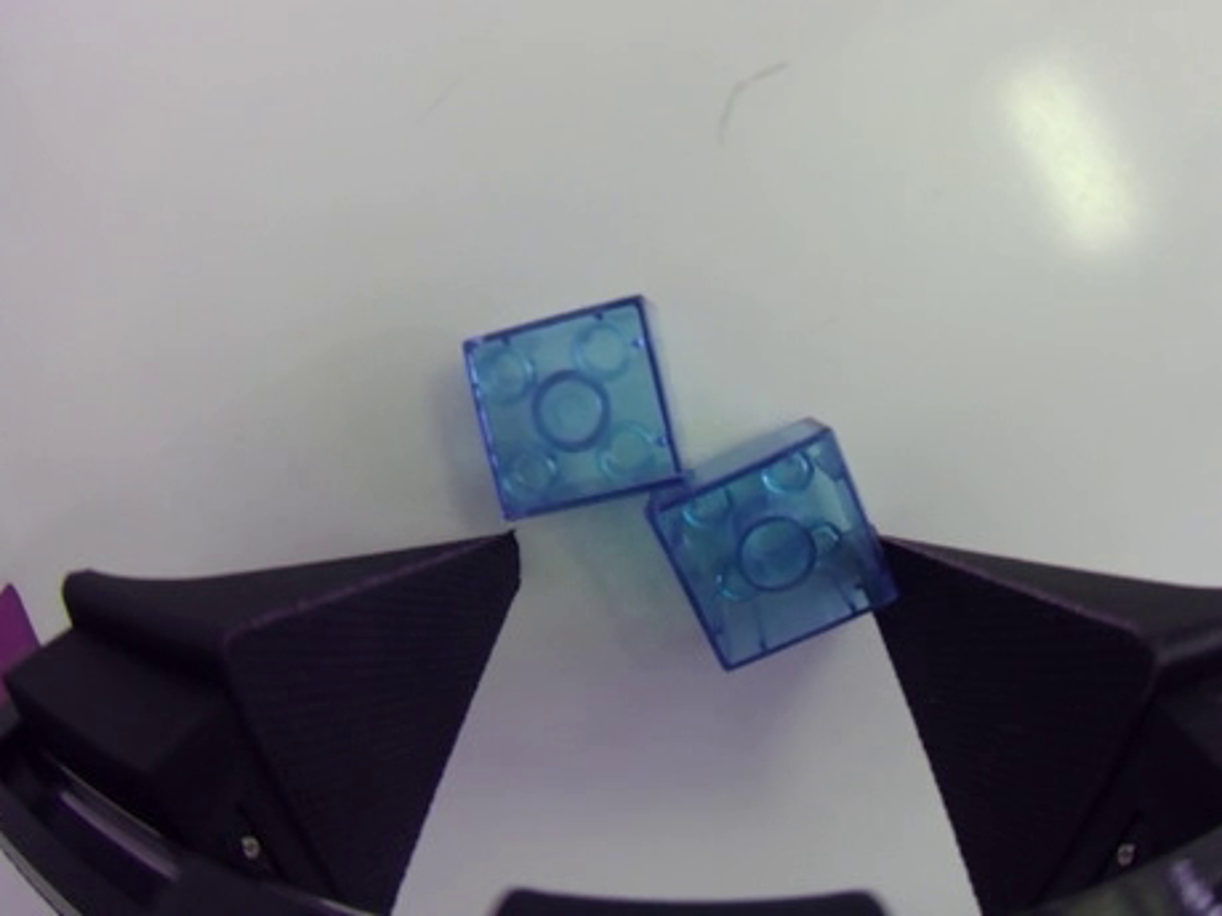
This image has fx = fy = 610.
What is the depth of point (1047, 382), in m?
0.11
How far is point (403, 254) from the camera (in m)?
0.11
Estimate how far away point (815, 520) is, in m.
0.09
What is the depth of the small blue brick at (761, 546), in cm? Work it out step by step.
True size ≈ 3.2 cm
Edges: (679, 582), (857, 505)
Apparent size = √((857 − 679)² + (582 − 505)²) = 194 px
Distance from the camera = focal length × true size / apparent size = 610 × 3.2 / 194 = 10.1 cm
